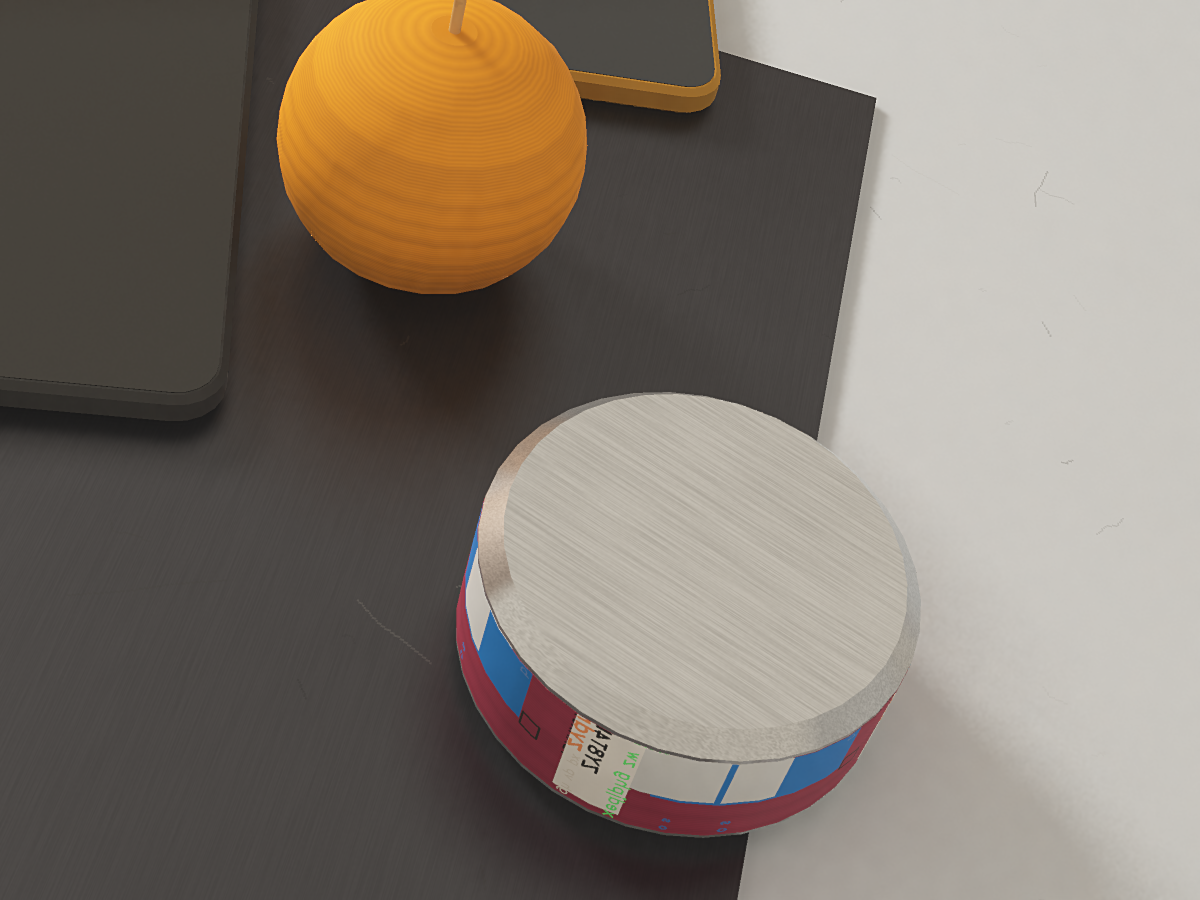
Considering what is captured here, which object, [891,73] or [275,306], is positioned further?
[891,73]

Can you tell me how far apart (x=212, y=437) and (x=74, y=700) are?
0.223 ft

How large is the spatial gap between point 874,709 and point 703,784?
0.112 ft

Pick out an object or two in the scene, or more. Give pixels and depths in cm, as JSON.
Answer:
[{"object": "can", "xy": [684, 613], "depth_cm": 36.6}]

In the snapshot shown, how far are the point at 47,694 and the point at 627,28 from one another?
0.777 feet

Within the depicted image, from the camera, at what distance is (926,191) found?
51.5cm

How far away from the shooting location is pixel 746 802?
365mm

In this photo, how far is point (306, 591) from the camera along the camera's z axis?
1.294 ft

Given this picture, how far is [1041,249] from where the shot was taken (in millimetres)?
510

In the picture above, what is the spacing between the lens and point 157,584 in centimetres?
38.8

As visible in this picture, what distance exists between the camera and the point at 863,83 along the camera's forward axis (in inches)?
21.21

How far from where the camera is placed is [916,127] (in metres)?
0.531

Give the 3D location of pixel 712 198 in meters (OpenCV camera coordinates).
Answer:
(0.027, -0.061, 0.493)

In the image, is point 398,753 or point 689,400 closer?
point 398,753

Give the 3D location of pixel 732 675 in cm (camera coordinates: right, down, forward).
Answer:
(2.3, 4.0, 35.9)

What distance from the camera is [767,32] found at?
54.4 centimetres
